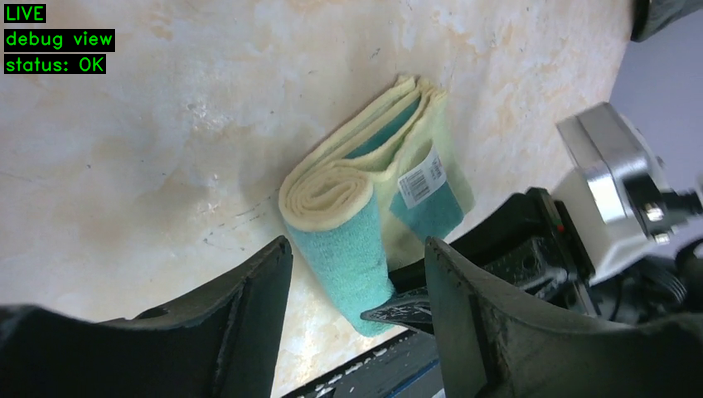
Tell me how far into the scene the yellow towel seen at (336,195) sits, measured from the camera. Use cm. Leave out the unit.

17.7

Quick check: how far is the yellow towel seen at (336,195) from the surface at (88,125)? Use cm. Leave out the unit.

10.2

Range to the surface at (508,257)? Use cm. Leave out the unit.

19.1

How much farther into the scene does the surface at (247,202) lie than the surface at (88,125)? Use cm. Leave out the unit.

5.4

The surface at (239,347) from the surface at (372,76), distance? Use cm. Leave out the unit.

17.2

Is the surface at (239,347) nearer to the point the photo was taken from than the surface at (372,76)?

yep

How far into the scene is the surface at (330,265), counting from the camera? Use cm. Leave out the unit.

18.5

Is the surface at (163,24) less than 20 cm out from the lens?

yep

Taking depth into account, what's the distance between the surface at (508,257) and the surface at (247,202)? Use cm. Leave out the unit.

14.0

